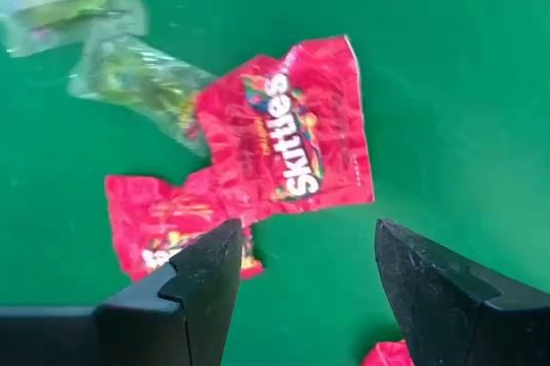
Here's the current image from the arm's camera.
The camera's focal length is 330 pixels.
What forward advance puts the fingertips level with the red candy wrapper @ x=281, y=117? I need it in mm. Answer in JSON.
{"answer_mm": 57}

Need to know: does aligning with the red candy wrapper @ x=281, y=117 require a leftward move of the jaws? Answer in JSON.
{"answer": true}

